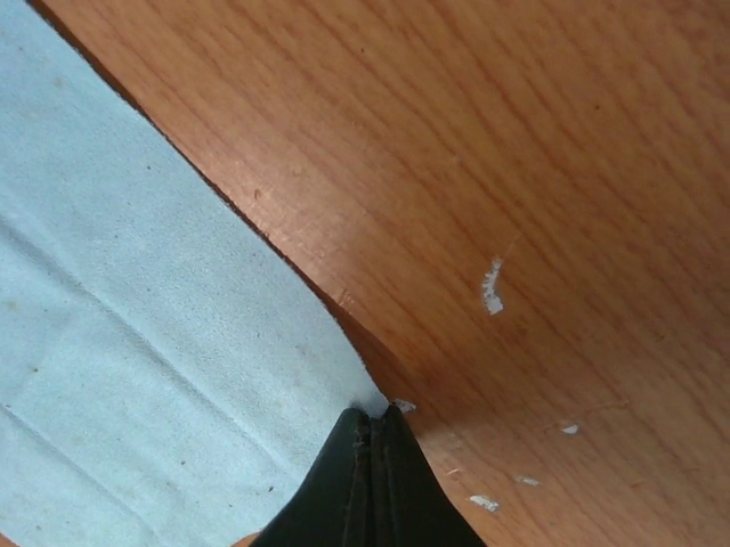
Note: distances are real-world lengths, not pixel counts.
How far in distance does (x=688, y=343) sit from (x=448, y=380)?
0.04 meters

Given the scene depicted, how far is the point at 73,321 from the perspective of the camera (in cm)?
9.9

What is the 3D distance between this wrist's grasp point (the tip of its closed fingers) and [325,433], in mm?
11

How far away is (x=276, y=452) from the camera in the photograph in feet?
0.34

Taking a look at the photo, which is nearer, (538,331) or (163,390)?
(538,331)

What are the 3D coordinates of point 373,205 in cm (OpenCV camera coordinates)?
(0.2, -1.1, 7.8)

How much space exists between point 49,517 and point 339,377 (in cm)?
10.7

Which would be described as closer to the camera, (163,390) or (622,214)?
(622,214)

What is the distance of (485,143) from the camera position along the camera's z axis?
71mm

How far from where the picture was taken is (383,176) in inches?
2.99

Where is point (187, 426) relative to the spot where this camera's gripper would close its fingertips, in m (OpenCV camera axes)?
(-0.043, 0.004, 0.009)

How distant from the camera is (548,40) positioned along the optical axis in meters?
0.06

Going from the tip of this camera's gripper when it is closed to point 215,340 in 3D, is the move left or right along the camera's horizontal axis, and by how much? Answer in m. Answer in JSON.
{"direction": "left", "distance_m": 0.033}

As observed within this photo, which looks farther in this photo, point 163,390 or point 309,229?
point 163,390

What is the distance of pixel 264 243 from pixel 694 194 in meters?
0.07

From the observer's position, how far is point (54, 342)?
0.10 meters

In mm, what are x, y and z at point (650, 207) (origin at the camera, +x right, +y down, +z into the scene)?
(45, -10, 70)

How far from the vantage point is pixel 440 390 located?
0.09m

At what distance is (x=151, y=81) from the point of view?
0.253 ft

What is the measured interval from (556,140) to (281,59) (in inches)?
1.79

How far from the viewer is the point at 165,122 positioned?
3.12 inches

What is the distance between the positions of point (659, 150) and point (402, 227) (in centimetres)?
4.1

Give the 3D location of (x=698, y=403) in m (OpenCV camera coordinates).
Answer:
(0.061, 0.024, 0.080)

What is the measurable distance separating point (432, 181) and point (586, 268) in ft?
0.10

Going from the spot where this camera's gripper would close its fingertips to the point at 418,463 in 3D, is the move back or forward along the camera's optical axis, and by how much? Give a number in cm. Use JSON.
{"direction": "back", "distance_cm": 2.7}
